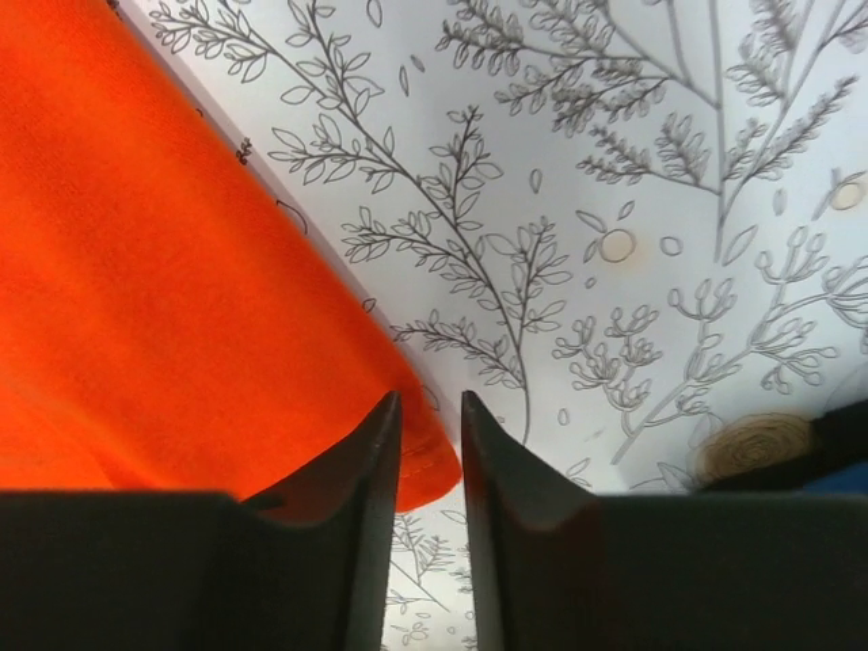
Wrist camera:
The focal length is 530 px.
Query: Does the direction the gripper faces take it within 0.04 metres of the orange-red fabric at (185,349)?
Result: Nope
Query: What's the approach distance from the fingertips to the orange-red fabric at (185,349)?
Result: The remaining forward travel before the fingers are even with the orange-red fabric at (185,349) is 1.1 centimetres.
